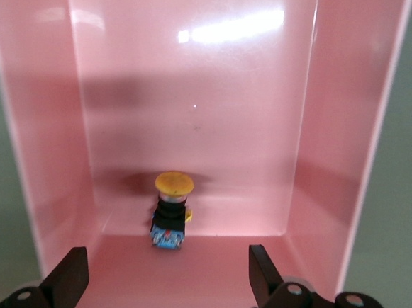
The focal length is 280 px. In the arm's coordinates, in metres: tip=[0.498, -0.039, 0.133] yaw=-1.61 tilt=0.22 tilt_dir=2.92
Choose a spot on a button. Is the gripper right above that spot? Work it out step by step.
Button: at (170, 212)
Where the gripper would land: (180, 165)
Error right in the picture ≈ -0.009 m
Error up in the picture ≈ -0.041 m
Picture right, in the arm's axes = (cos(yaw), sin(yaw)) = (cos(-1.61), sin(-1.61)) = (-0.039, -0.999)
Picture up, in the arm's axes = (-sin(yaw), cos(yaw)) = (0.999, -0.039)
Move = error right * picture right + error up * picture up = -0.009 * (-0.039, -0.999) + (-0.041) * (0.999, -0.039) = (-0.041, 0.011) m
Target = tip + move = (0.498, -0.039) + (-0.041, 0.011) = (0.457, -0.028) m
Distance to move = sqrt((-0.041)^2 + 0.011^2) = 0.042 m
Lined up (within 0.02 m)? 0.042 >= 0.02, so no
